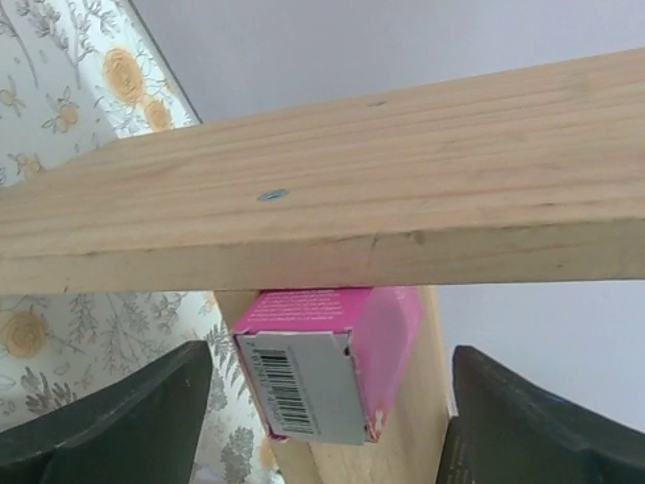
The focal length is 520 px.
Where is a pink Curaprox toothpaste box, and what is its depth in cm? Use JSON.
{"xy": [325, 354], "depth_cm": 12.0}
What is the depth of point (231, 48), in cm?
42.6
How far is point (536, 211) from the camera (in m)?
0.11
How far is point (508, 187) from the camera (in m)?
0.13
